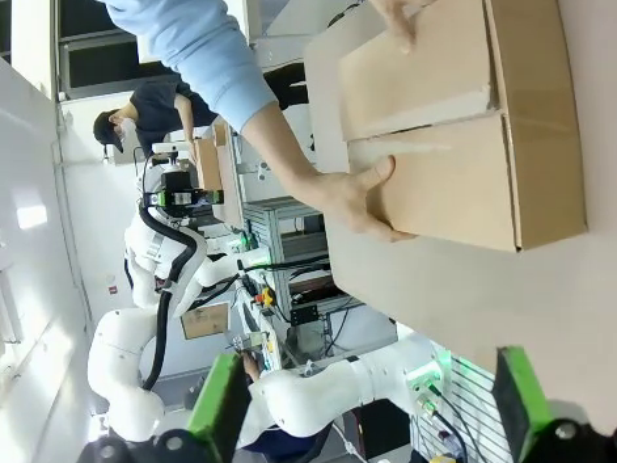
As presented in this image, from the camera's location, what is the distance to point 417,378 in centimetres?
66.3

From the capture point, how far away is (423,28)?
0.416m

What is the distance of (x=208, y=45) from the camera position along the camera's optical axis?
0.538 meters

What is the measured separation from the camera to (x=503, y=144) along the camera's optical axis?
1.190 feet

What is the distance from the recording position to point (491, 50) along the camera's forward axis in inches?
13.73

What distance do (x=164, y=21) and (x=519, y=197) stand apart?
439mm

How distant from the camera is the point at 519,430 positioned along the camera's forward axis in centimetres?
10.6

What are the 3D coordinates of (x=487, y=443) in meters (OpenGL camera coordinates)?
(0.254, -0.308, -0.609)

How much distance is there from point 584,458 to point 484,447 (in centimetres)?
62.4

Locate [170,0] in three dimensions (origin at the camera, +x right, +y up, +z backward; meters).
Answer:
(-0.166, 0.271, -0.507)

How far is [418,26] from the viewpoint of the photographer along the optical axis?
42.3 centimetres

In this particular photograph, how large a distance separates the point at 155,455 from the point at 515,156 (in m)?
0.353

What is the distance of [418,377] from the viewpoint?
2.173 ft
